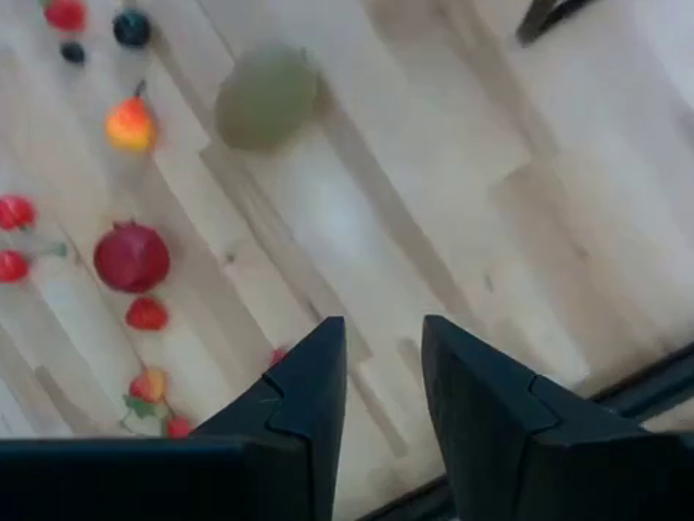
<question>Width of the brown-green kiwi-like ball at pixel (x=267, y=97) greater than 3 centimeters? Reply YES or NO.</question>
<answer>YES.</answer>
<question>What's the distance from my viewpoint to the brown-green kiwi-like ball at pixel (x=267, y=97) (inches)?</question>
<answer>10.7</answer>
